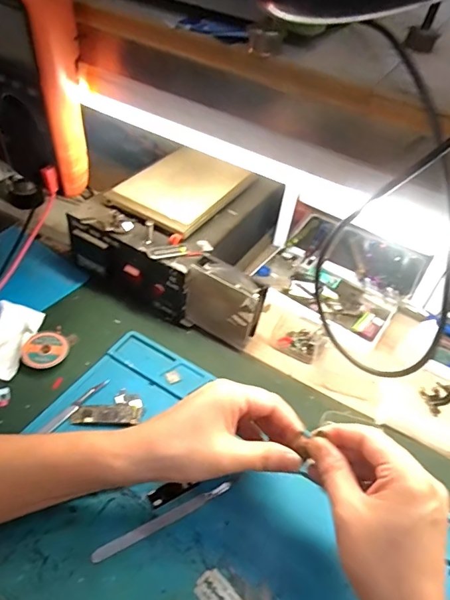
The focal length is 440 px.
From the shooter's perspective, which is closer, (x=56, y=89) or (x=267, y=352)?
(x=56, y=89)

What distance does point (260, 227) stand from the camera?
60.0 cm

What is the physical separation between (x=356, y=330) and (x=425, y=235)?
0.458 feet

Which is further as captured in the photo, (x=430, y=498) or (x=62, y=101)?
(x=62, y=101)

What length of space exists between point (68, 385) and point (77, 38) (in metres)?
0.308

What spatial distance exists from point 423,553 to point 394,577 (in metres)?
0.022

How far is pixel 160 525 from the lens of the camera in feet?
1.151

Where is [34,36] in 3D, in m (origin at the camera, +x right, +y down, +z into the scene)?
(-0.138, -0.190, 0.315)

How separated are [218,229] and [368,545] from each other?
0.345 metres

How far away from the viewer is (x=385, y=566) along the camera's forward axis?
9.93 inches

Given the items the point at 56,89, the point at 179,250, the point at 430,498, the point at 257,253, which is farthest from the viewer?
the point at 257,253

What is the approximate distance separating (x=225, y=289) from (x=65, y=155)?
0.197 m

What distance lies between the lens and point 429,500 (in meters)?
0.265

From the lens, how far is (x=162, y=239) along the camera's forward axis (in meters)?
0.474

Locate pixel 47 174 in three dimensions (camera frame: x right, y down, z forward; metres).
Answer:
(-0.163, -0.115, 0.401)

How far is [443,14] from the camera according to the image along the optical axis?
12.84 inches

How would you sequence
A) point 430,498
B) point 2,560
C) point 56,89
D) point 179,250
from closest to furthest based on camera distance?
point 430,498 < point 2,560 < point 56,89 < point 179,250

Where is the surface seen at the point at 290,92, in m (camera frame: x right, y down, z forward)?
(0.043, -0.135, 0.285)

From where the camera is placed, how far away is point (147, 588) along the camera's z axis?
1.053ft

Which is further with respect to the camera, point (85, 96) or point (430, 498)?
point (85, 96)

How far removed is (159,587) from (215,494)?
0.259 ft

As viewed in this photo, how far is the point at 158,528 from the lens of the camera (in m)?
0.349

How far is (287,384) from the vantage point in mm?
473
